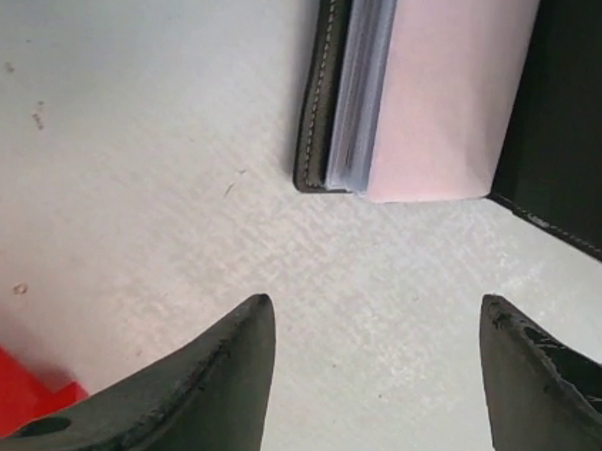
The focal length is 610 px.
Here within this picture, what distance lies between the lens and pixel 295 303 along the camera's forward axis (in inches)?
9.74

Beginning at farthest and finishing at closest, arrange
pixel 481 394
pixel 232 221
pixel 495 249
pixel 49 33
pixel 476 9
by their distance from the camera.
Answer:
pixel 481 394 → pixel 495 249 → pixel 232 221 → pixel 476 9 → pixel 49 33

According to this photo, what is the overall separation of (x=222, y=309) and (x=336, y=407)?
8.0 centimetres

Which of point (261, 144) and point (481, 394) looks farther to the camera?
point (481, 394)

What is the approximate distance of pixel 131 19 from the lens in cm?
18.7

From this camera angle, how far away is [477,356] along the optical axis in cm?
29.4

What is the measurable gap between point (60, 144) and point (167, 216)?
4.0cm

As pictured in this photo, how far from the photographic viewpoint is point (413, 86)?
0.206 meters

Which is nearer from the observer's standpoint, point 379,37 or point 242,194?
point 379,37

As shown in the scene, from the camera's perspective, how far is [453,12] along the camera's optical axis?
20.1 centimetres

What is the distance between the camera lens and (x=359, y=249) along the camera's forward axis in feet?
0.806

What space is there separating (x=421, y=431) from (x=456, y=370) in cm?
3.8

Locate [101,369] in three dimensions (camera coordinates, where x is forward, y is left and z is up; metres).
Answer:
(0.233, 0.071, -0.052)

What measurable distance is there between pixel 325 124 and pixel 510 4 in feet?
0.253

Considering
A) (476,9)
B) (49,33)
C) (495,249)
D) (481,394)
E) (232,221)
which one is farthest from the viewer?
(481,394)

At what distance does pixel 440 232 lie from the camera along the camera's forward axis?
255mm

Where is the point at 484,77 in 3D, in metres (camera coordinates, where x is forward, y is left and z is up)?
(0.214, -0.066, 0.053)

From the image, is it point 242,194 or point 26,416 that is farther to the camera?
point 242,194

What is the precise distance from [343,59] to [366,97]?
0.58 inches

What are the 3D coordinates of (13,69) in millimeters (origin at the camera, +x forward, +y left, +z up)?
(184, 80, 44)

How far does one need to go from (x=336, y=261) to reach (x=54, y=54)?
121 millimetres

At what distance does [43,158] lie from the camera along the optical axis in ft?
0.643

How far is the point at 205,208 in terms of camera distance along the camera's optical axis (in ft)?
0.717
